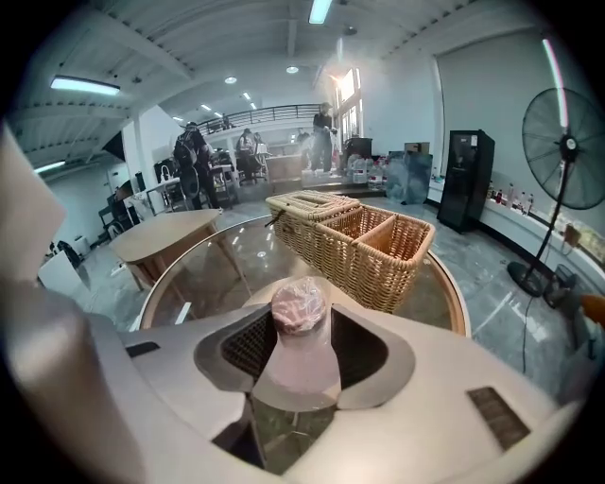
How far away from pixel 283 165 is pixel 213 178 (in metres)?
1.233

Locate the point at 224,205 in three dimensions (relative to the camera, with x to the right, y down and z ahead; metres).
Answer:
(-1.593, -0.642, 2.593)

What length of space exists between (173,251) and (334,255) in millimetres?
571

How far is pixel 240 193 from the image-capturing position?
2.853m

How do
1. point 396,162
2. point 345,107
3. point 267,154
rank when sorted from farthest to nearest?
point 345,107 → point 267,154 → point 396,162

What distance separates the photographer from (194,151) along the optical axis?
5.280 feet

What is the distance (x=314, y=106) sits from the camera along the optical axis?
371.1 centimetres

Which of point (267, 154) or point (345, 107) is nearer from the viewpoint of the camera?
point (267, 154)

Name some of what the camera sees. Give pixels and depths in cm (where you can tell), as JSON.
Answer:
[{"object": "standing fan", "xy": [567, 141]}, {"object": "wicker basket", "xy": [354, 245], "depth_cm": 15.7}, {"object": "small container", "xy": [299, 327]}]

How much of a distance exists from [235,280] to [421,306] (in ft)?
1.733

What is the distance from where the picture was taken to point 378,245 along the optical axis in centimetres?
20.1

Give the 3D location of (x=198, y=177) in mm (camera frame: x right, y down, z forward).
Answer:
(-1569, -893, 1727)

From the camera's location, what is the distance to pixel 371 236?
177mm

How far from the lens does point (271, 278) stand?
1.920 ft

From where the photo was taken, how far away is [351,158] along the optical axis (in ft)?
9.400

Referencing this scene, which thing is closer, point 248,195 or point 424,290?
point 424,290

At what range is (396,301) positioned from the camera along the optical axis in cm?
15.0

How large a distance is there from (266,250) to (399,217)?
459 mm
